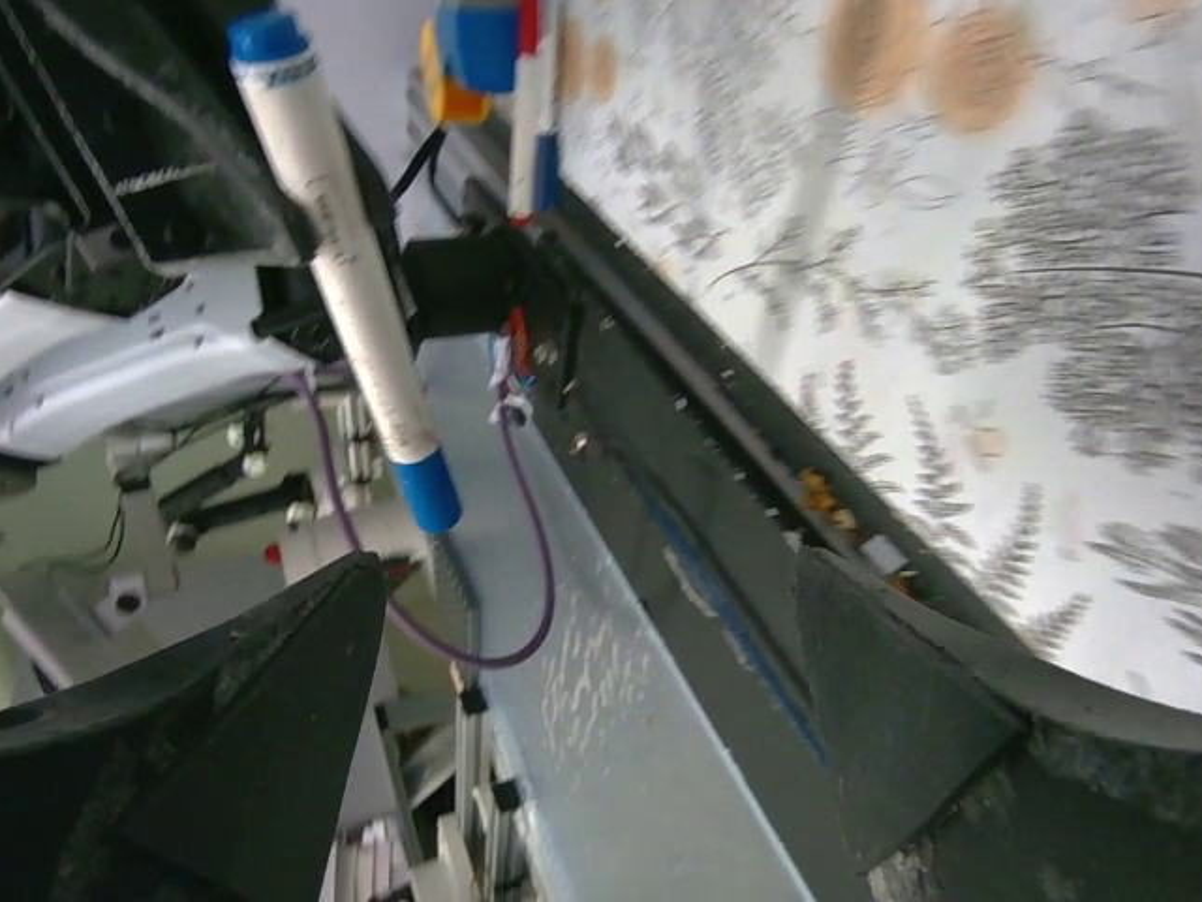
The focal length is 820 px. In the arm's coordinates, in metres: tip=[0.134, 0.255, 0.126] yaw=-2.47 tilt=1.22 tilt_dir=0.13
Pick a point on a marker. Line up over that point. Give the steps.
Marker: at (282, 85)
Going straight down, the gripper lands at: (1053, 463)
Offset right in the image ≈ -0.051 m
Offset up in the image ≈ 0.083 m
Image right, in the arm's axes = (cos(yaw), sin(yaw)) = (cos(-2.47), sin(-2.47)) = (-0.783, -0.622)
Image up, in the arm's axes = (-sin(yaw), cos(yaw)) = (0.622, -0.783)
Move = offset right × image right + offset up × image up = -0.051 × (-0.783, -0.622) + 0.083 × (0.622, -0.783) = (0.092, -0.033) m
Goal = tip + move = (0.134, 0.255) + (0.092, -0.033) = (0.226, 0.222) m
Distance to move = √(0.092² + (-0.033)²) = 0.098 m
Lined up before the move (within 0.02 m)? 0.098 ≥ 0.02, so no
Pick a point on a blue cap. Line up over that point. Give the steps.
Blue cap: at (432, 498)
Going straight down, the gripper lands at: (1053, 463)
Offset right in the image ≈ -0.089 m
Offset up in the image ≈ -0.022 m
Image right, in the arm's axes = (cos(yaw), sin(yaw)) = (cos(-2.47), sin(-2.47)) = (-0.783, -0.622)
Image up, in the arm's axes = (-sin(yaw), cos(yaw)) = (0.622, -0.783)
Move = offset right × image right + offset up × image up = -0.089 × (-0.783, -0.622) + (-0.022) × (0.622, -0.783) = (0.056, 0.073) m
Goal = tip + move = (0.134, 0.255) + (0.056, 0.073) = (0.190, 0.328) m
Distance to move = √(0.056² + 0.073²) = 0.092 m
Lined up before the move (within 0.02 m)? 0.092 ≥ 0.02, so no
